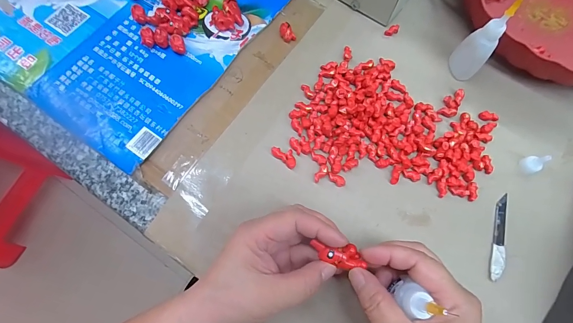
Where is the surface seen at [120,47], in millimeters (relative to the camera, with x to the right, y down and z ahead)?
(-178, -123, 334)

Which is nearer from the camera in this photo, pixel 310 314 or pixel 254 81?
pixel 310 314

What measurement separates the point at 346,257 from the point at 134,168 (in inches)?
8.12

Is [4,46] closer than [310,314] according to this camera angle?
No

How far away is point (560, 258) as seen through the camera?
277mm

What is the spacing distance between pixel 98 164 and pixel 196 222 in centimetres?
11.6

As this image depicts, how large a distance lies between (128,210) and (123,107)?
104 millimetres

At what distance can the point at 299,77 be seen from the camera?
33.4 cm

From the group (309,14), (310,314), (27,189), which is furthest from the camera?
(27,189)

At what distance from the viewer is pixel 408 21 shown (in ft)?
1.19

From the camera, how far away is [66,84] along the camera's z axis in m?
0.32

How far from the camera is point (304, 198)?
289mm

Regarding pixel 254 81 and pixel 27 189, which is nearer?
pixel 254 81

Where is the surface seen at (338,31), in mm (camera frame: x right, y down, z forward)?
(60, -150, 358)

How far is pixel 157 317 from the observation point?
0.747 feet

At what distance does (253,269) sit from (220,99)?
181mm

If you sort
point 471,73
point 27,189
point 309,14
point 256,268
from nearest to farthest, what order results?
point 256,268 < point 471,73 < point 309,14 < point 27,189

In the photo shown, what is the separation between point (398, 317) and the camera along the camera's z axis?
0.20 m

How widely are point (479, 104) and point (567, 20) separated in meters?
0.17

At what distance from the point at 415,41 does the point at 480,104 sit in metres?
0.10

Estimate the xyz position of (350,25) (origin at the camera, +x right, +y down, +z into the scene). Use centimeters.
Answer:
(7.5, -15.8, 36.1)

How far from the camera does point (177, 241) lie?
27.8 cm

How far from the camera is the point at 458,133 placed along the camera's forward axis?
0.31m
